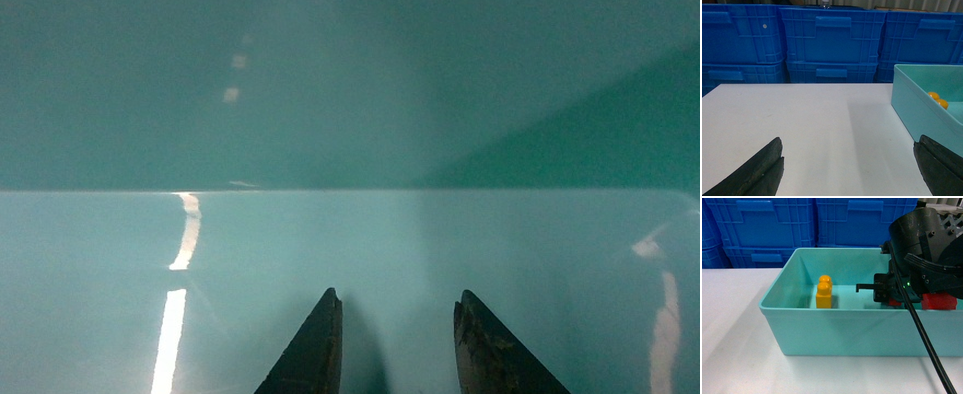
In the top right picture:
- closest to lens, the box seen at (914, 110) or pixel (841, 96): box seen at (914, 110)
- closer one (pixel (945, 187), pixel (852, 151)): pixel (945, 187)
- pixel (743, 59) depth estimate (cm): 49.2
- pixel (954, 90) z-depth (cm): 41.0
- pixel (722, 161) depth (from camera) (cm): 26.6
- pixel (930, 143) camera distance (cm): 8.9
